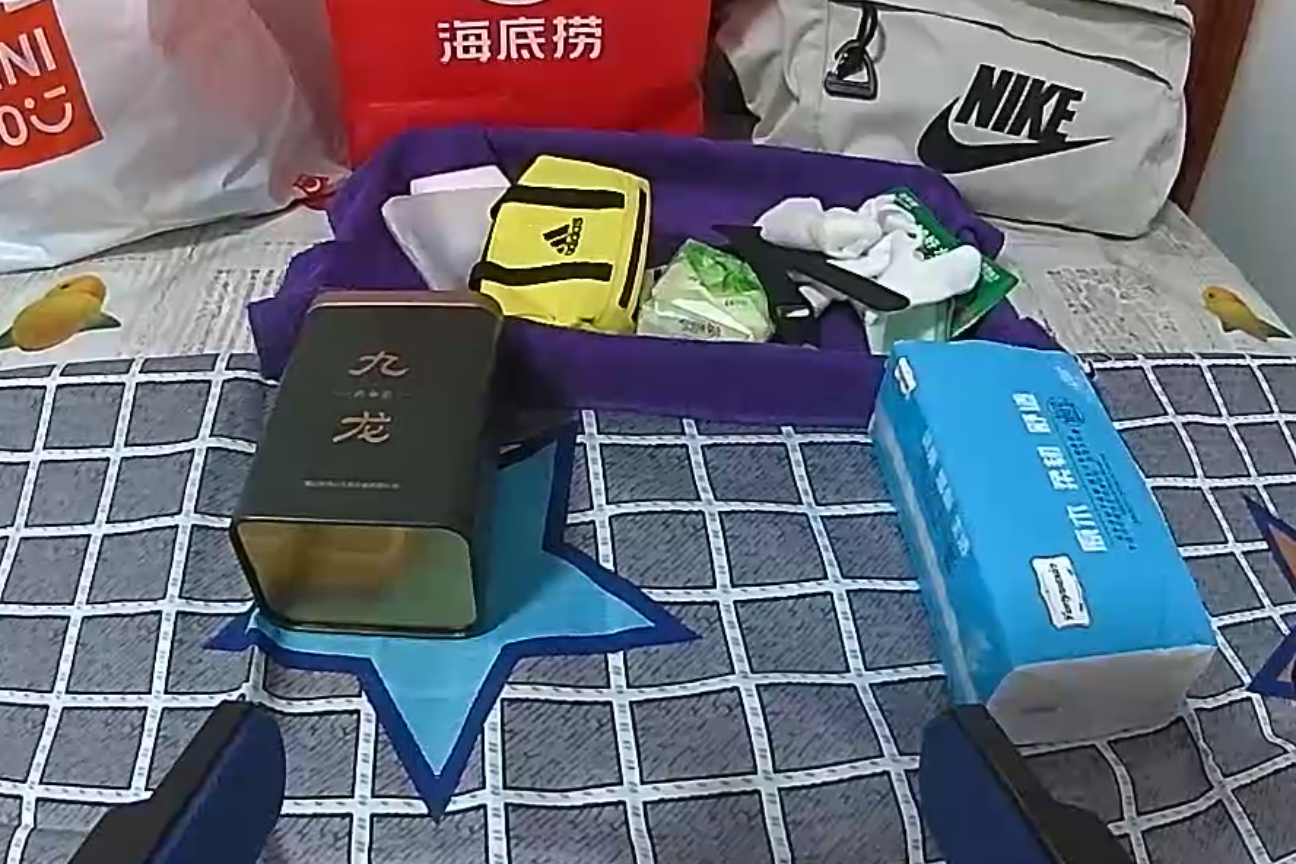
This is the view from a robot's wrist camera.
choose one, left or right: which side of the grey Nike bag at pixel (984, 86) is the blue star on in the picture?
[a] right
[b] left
[b]
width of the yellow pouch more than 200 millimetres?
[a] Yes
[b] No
[b]
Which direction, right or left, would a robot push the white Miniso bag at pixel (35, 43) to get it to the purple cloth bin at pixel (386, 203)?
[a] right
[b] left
[a]
